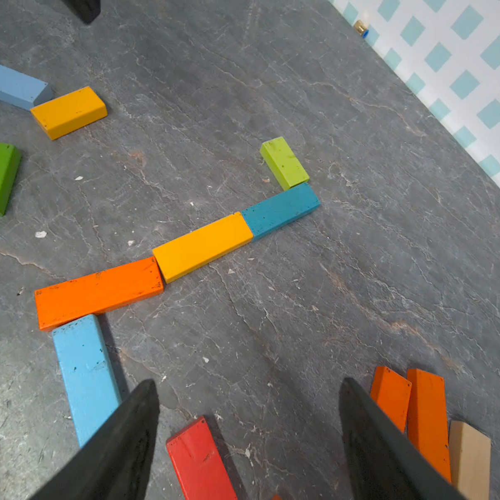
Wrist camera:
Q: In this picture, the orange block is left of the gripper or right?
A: My answer: left.
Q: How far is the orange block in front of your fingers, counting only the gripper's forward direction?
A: Looks like 11.9 cm.
